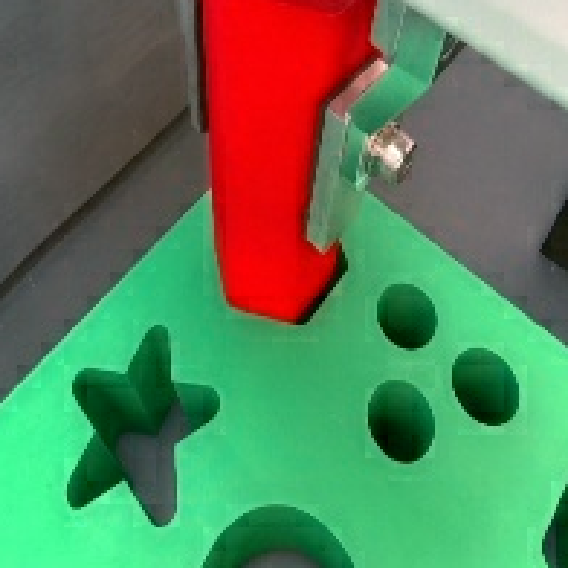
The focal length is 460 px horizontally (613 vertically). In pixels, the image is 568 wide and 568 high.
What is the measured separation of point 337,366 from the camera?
0.555 ft

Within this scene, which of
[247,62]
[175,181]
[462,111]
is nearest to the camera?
[247,62]

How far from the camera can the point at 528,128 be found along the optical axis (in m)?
0.290

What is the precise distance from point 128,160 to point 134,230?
0.039 m

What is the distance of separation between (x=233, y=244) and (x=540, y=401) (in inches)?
4.38

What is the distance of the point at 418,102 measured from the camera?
304 mm

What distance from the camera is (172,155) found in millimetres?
287

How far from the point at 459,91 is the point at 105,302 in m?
0.250

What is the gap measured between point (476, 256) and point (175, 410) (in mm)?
167

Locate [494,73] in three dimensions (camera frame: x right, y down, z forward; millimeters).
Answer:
(142, -107, 315)

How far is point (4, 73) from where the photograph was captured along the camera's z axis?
9.21 inches

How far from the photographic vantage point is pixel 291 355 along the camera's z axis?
171 millimetres

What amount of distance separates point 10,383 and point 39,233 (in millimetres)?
67

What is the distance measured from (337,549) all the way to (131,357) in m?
0.089

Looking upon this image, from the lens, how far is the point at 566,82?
0.066 m

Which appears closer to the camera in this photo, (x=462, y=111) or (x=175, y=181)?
(x=175, y=181)

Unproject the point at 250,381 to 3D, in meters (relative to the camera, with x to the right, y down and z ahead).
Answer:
(-0.012, 0.026, 0.167)

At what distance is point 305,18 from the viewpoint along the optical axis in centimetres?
9.8

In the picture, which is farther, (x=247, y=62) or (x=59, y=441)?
(x=59, y=441)

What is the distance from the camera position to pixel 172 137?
0.966 feet

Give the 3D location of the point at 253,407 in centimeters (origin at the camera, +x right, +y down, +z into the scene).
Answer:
(-1.1, 3.3, 16.3)

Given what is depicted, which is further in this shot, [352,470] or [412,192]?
[412,192]

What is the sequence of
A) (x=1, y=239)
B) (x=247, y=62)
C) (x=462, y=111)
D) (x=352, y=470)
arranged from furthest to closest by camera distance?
(x=462, y=111) → (x=1, y=239) → (x=352, y=470) → (x=247, y=62)
